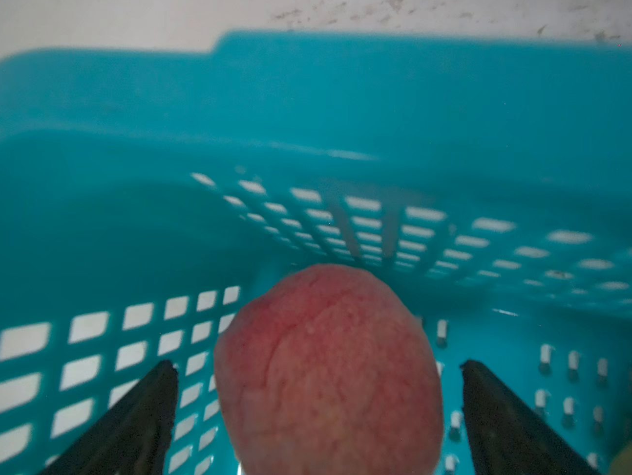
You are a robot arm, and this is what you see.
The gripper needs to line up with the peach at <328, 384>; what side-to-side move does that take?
Right by 0.3 centimetres
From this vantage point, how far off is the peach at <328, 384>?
7.7 centimetres
